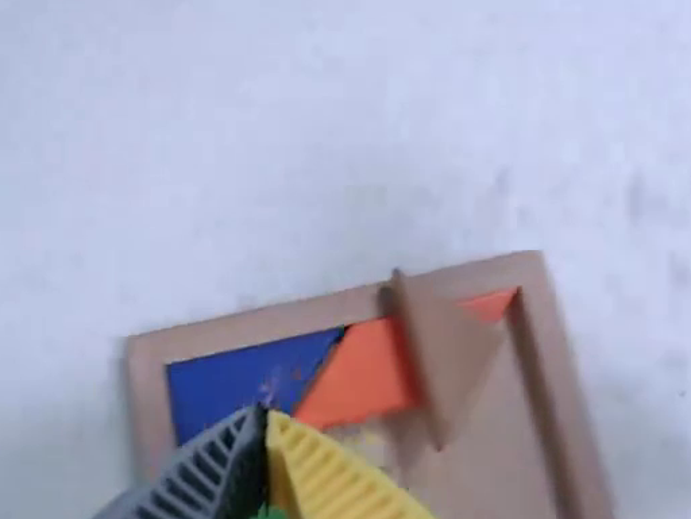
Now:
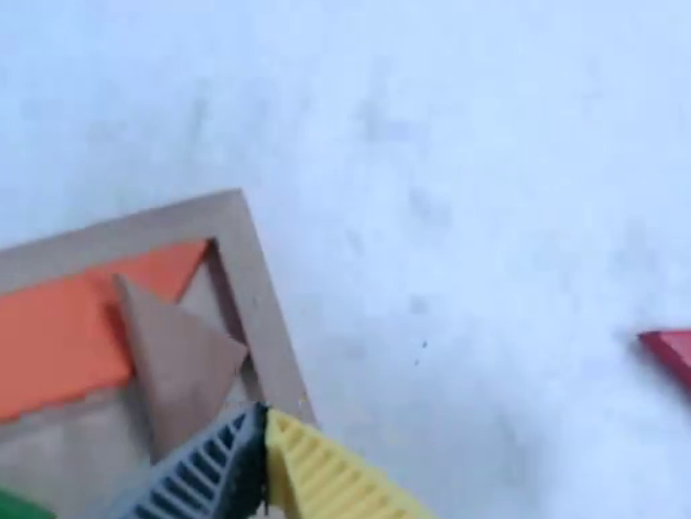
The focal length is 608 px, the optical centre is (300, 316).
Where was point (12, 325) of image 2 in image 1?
[370, 344]
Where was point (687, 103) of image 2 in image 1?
out of view
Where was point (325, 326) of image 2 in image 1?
[603, 368]
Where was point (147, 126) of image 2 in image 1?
[460, 198]
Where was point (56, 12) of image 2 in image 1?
[393, 110]
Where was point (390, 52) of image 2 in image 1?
[652, 147]
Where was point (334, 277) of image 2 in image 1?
[609, 327]
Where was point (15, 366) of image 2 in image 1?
[372, 377]
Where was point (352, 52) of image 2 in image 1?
[622, 146]
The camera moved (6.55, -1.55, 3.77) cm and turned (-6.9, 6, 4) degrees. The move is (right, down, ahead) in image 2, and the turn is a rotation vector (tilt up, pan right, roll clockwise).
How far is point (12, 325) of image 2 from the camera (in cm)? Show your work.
In image 1: (370, 344)
Lens distortion: small
Corrected for the turn = (370, 344) rotated by (6.9, -6, -4) degrees = (305, 268)
Disparity in x = 305 - 12 = 293 px
Pixels from centre = 305 - 300 = 5 px
Depth = (focal length * move right - pixels from centre * move ahead) / disparity = (608 * 6.55 - 5 * 3.77) / 293 = (3982.4 - 18.85) / 293 = 3963.55 / 293 = 13.5 cm
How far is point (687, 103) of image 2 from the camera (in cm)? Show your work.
In image 1: out of view, so can't triangulate
Depth ~ 18.2 cm
